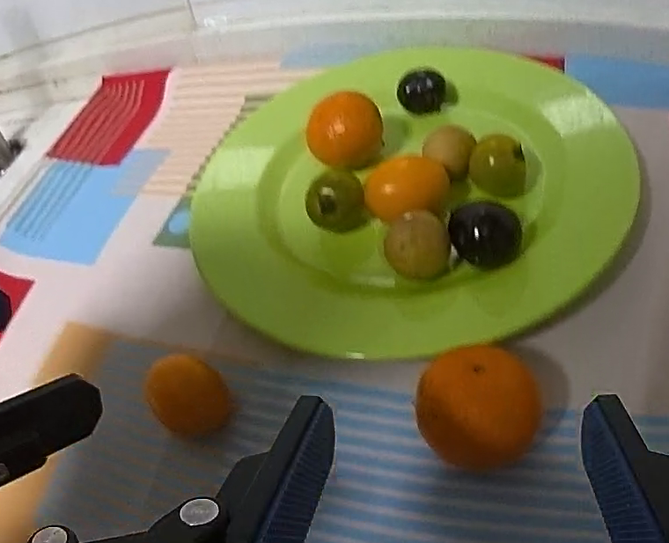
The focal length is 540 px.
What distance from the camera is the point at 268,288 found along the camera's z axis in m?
0.231

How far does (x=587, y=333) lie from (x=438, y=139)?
0.115m

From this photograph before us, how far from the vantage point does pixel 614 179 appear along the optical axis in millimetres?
217

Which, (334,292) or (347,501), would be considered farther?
(334,292)

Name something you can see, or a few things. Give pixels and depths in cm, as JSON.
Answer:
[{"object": "green plate", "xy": [590, 147], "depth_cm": 23.6}, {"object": "bigger orange", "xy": [478, 407], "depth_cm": 15.4}, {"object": "smaller orange", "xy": [187, 392], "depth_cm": 19.3}]

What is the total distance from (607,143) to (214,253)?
0.637 ft

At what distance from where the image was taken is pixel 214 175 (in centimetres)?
28.5

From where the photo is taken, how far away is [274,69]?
1.176 ft

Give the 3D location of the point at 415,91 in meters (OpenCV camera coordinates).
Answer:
(0.042, -0.099, 0.286)

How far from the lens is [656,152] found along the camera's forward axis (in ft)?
0.802

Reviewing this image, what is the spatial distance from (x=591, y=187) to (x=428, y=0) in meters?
0.174

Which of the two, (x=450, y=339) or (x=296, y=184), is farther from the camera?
(x=296, y=184)

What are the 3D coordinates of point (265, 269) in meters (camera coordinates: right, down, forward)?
(-0.031, -0.001, 0.240)

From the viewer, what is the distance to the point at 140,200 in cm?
32.3

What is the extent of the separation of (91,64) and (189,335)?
1.066ft

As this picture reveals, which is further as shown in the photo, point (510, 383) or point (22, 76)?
point (22, 76)

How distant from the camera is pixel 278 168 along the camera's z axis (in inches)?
11.45

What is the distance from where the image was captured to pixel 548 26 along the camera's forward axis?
0.931 ft
